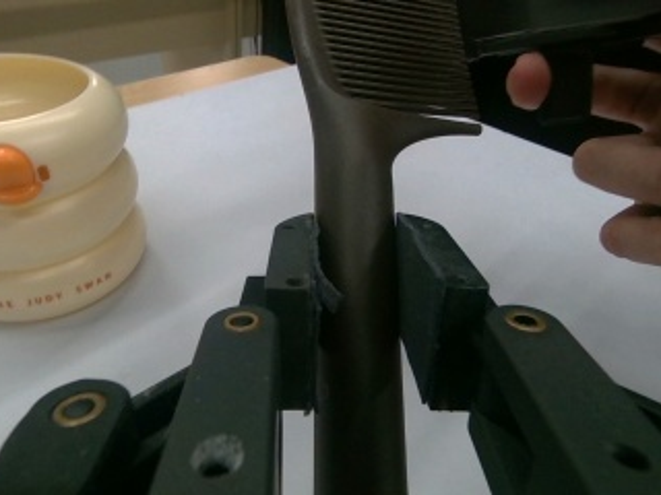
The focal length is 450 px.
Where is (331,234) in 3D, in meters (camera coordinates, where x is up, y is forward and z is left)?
(0.003, 0.093, 0.000)

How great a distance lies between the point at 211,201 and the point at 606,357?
0.247 meters

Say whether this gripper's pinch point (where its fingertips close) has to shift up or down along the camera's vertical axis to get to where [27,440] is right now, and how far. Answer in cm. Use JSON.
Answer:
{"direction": "down", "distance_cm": 1.6}

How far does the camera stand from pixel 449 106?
10.6 centimetres

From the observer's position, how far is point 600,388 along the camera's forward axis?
57mm

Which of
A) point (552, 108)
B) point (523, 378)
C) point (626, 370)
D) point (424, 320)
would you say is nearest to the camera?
point (523, 378)

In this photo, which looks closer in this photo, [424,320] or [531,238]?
[424,320]

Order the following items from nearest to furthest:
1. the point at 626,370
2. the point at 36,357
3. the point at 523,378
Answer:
the point at 523,378 → the point at 36,357 → the point at 626,370

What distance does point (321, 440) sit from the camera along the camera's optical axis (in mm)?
88

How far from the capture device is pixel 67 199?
18.0 cm

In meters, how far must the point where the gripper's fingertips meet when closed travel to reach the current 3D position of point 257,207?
0.198

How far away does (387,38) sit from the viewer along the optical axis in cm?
10.5

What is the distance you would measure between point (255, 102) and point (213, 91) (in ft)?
0.156

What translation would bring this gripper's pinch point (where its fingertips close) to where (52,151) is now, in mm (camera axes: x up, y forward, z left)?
(43, 49, 110)

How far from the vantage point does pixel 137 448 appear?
0.059m

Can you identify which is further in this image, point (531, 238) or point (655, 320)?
point (531, 238)

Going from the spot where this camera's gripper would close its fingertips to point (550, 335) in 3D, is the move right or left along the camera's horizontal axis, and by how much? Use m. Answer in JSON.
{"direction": "right", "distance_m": 0.027}

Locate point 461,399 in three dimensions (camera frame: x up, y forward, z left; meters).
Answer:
(-0.027, 0.080, -0.023)

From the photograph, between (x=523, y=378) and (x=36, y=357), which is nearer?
(x=523, y=378)

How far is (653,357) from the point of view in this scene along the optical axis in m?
0.239

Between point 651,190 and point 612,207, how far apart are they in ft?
0.747

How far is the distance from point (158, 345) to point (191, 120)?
0.246m

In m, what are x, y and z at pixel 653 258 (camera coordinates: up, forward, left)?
(-0.004, 0.159, -0.111)

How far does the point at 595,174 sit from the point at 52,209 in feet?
0.694

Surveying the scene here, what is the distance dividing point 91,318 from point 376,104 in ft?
0.603

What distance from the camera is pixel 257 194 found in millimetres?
312

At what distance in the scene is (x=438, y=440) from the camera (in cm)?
18.9
